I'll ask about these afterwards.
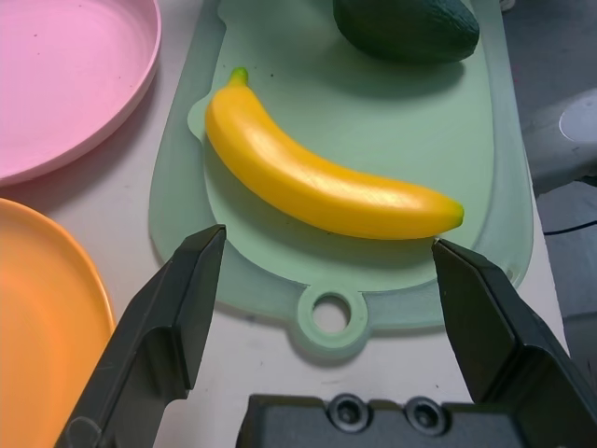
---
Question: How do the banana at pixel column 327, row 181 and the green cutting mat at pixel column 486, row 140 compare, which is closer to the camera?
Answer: The banana.

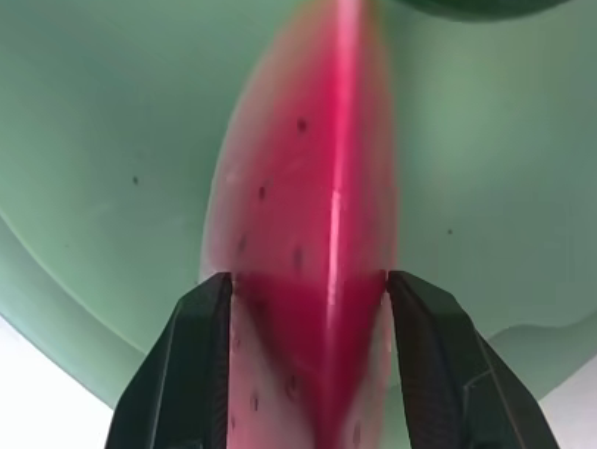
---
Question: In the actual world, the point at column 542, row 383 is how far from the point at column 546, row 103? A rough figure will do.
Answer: Approximately 8cm.

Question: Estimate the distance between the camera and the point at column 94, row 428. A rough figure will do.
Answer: Approximately 16cm.

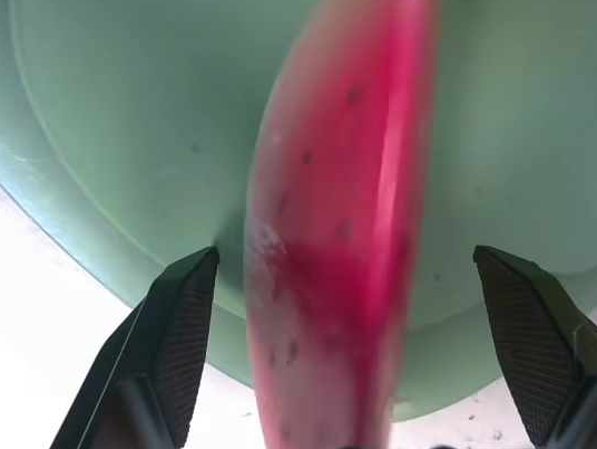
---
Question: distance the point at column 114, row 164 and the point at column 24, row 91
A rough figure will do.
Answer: Approximately 3cm.

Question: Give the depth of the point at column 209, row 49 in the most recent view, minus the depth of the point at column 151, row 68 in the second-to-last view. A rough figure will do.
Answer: -2cm.

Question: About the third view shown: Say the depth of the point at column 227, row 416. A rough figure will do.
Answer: Approximately 16cm.

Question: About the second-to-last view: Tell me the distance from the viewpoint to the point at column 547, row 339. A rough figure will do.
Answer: Approximately 17cm.

